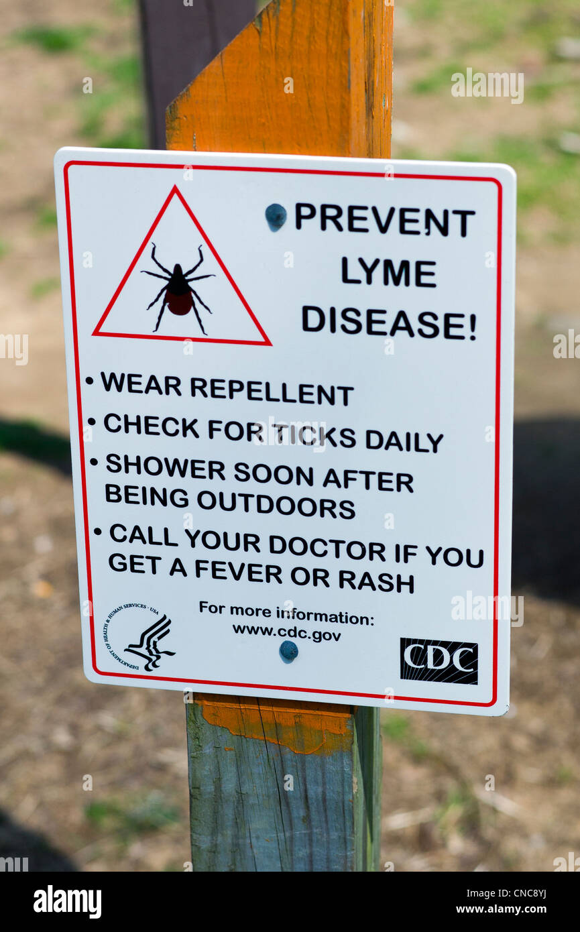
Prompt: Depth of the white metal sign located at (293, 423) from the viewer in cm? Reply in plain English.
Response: 93.0 cm from the camera.

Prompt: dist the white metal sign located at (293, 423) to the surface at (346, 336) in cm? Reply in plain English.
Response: Roughly 5.9 cm in a straight line.

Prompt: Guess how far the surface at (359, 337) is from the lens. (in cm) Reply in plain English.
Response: It's roughly 90.5 cm from the lens.

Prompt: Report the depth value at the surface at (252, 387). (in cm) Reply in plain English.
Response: The depth is 92.7 cm.

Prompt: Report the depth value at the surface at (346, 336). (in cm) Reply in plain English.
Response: The surface at (346, 336) sits about 90.7 cm away.

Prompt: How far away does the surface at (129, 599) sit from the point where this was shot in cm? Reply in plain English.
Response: Around 99.0 cm.

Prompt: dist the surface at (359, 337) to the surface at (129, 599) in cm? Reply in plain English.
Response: They're about 21.6 cm apart.

